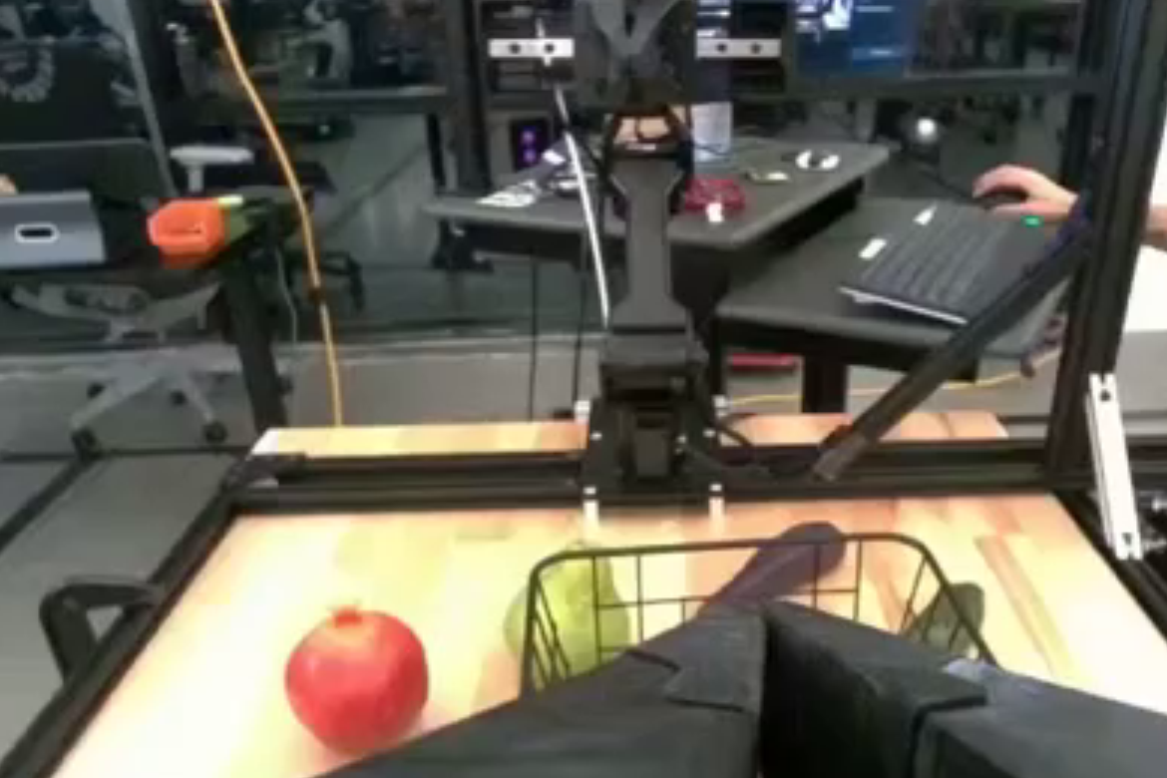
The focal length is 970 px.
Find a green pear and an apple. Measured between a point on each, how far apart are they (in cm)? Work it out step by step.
Green pear: pixel (584, 638), depth ~ 59.7 cm
Apple: pixel (357, 662), depth ~ 54.4 cm
Difference across the image ~ 12.4 cm
Depth difference = 59.7 - 54.4 = 5.3 cm
Total distance = sqrt(difference across the image**2 + depth difference**2) = sqrt(12.4**2 + 5.3**2) = 13.5 cm
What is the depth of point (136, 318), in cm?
277.2
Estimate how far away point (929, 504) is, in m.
0.832
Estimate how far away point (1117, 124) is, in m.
0.707
